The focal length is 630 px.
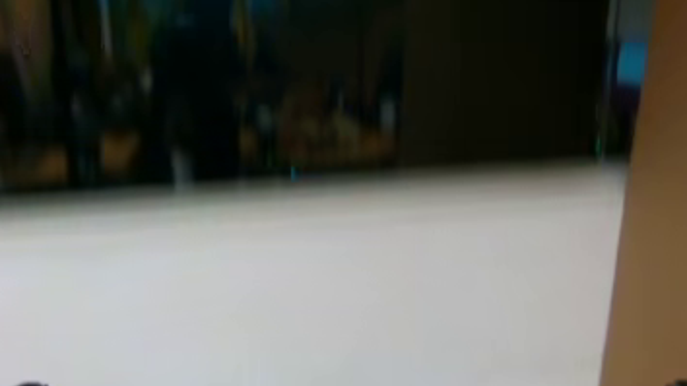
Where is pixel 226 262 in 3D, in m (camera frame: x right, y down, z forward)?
(-0.133, 0.079, 0.714)

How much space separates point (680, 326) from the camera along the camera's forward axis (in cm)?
72.5

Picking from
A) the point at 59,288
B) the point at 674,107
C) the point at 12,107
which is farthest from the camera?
the point at 674,107

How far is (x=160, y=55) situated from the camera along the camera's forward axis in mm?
645

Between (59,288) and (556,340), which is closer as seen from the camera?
(59,288)

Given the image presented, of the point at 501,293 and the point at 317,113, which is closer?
the point at 317,113

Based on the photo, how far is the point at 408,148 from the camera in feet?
2.397

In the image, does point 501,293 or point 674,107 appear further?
point 501,293

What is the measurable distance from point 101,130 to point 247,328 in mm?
277

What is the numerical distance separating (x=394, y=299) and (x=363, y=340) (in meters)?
0.064

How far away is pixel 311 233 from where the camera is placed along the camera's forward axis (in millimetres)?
730

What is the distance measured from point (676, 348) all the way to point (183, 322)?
1.894 ft

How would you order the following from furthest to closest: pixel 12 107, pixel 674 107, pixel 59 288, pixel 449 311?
pixel 449 311, pixel 674 107, pixel 59 288, pixel 12 107

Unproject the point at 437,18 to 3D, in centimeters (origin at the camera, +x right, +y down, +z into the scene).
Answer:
(10.5, -19.4, 70.3)

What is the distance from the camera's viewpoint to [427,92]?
0.720 m

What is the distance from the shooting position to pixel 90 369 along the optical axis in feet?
2.324

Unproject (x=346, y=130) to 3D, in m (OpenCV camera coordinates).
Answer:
(0.004, -0.069, 0.709)

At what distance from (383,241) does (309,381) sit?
19.8 centimetres

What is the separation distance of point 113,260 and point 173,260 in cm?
6.3

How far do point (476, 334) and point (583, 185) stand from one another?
23.6cm

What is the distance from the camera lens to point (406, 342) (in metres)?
0.794

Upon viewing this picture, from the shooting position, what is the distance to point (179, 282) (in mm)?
707

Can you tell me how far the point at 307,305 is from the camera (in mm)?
751
